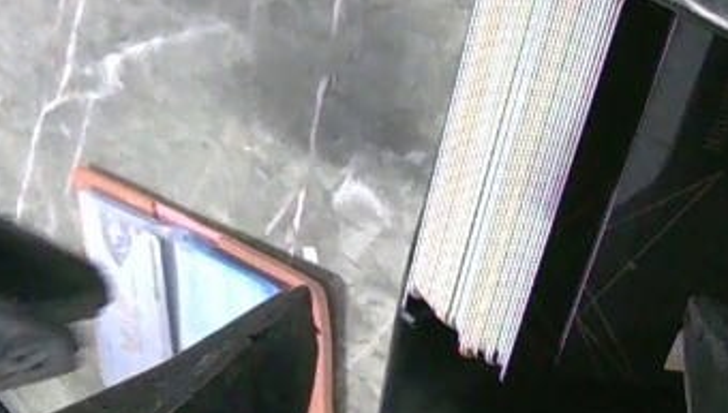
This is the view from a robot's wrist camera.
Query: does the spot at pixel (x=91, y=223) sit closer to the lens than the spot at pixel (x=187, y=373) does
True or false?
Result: False
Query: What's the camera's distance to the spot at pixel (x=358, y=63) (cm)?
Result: 27.3 centimeters
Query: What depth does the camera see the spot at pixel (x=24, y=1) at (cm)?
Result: 41.5 centimeters
